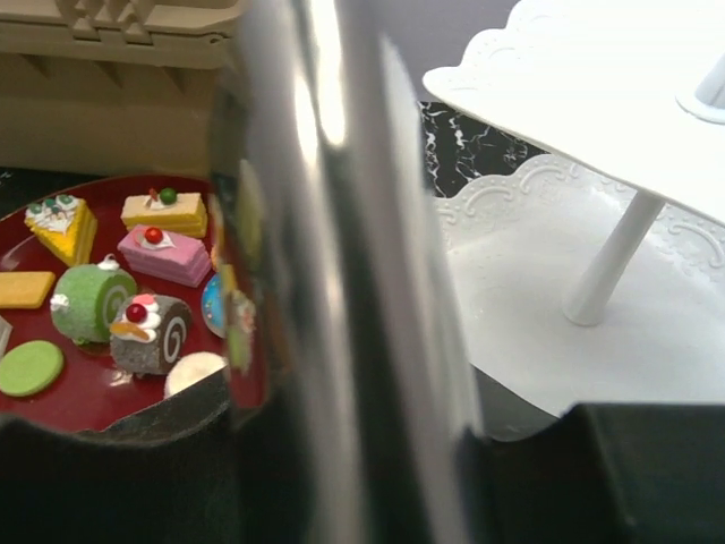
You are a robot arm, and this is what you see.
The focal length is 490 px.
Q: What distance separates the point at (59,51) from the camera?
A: 36.7 centimeters
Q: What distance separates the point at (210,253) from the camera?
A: 44.0 centimeters
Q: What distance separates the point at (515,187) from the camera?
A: 29.6 centimeters
